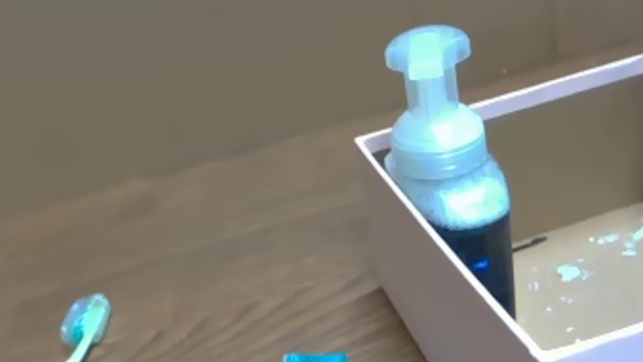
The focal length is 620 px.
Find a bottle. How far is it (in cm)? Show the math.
Position in the image: (442, 168)
Edges: (402, 189), (497, 164)
Span in pixels = sqrt((497 - 402)^2 + (189 - 164)^2) = 98 px
Actual span: about 4.4 cm
Depth = focal length * actual span / span in pixels = 620 * 4.4 / 98 = 27.8 cm
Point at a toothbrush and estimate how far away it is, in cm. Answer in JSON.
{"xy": [82, 326], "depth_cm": 41.0}
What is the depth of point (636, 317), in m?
0.324
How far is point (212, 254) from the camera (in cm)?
47.1
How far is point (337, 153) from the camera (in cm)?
57.3
